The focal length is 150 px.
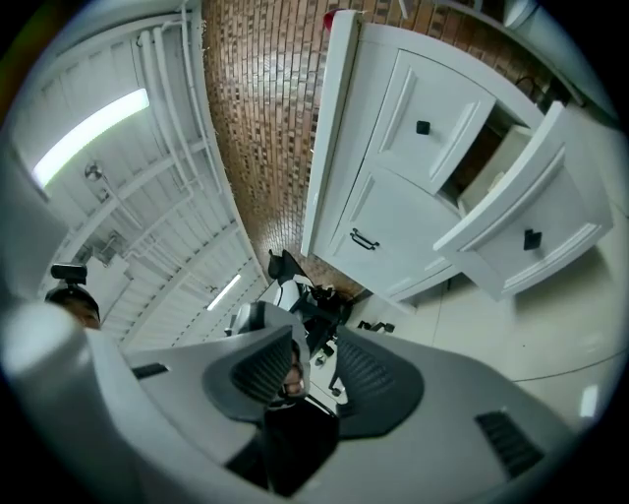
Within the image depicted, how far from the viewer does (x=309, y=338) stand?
809mm

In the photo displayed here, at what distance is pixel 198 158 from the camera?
4.560 feet

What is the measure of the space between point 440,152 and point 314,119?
2.596ft

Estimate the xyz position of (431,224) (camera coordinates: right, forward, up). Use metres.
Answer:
(0.354, 0.382, 0.080)

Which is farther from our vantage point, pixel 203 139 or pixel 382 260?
pixel 203 139

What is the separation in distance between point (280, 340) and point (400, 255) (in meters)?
0.575

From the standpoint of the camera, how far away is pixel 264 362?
7.4 cm

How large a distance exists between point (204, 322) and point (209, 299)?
865mm

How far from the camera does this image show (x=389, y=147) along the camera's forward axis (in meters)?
0.305

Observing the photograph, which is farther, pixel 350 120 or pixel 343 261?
pixel 343 261

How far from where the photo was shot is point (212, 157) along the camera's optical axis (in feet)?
4.535

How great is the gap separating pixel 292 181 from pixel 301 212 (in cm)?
30.6

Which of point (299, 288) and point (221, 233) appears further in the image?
point (221, 233)

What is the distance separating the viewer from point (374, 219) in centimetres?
49.4

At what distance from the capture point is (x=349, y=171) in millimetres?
419

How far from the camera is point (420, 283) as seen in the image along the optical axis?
22.69 inches

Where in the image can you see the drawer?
(531, 231)

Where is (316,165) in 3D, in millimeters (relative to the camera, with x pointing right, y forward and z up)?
(4, 423, 264)
